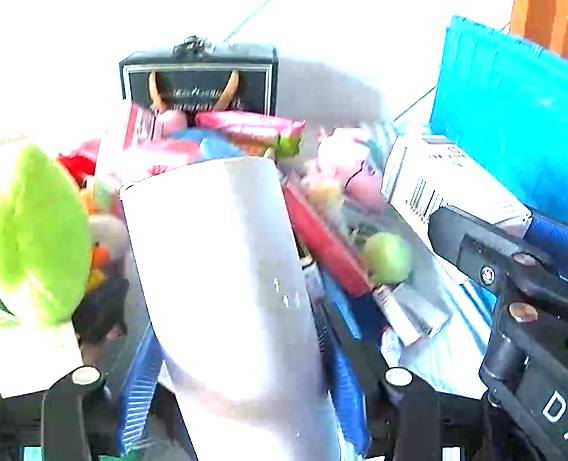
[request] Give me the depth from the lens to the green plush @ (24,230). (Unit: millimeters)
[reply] 185
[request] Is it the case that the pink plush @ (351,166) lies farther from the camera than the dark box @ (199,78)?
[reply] no
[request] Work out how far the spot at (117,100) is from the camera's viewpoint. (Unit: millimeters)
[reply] 686
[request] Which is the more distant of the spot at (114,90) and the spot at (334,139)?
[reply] spot at (114,90)
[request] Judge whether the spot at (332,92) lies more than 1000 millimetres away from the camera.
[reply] no
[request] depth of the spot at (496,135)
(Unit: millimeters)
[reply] 343
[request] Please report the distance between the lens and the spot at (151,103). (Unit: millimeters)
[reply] 566
